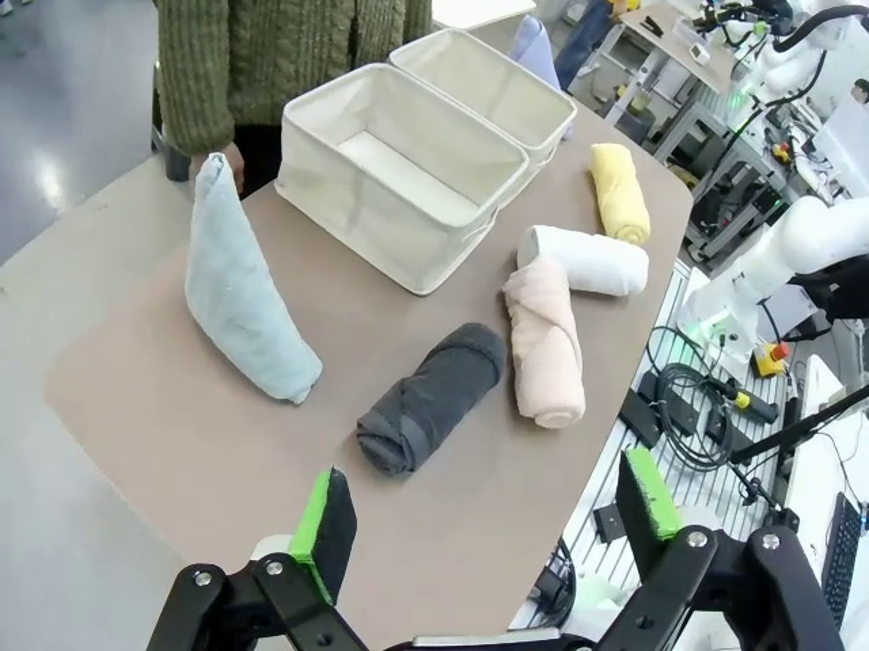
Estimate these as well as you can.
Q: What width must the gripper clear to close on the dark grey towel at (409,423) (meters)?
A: 0.069
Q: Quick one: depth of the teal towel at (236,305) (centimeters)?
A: 45.5
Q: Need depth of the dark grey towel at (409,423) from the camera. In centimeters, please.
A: 47.6
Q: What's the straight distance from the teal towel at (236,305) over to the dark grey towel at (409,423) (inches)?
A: 8.1
